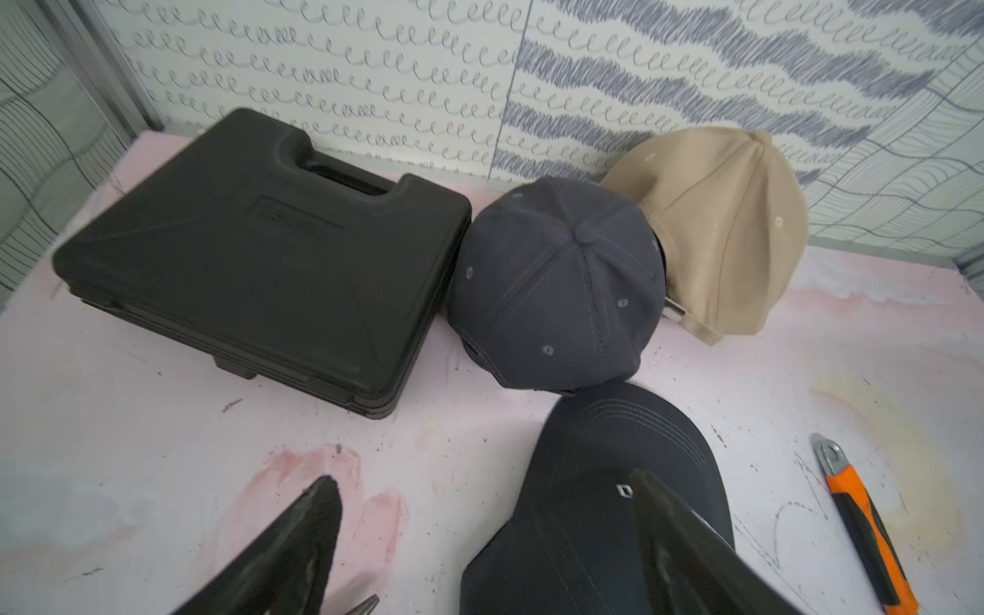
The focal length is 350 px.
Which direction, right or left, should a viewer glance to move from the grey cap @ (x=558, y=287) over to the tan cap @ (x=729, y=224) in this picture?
right
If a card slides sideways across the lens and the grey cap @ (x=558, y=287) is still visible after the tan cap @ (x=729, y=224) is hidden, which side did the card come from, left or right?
right
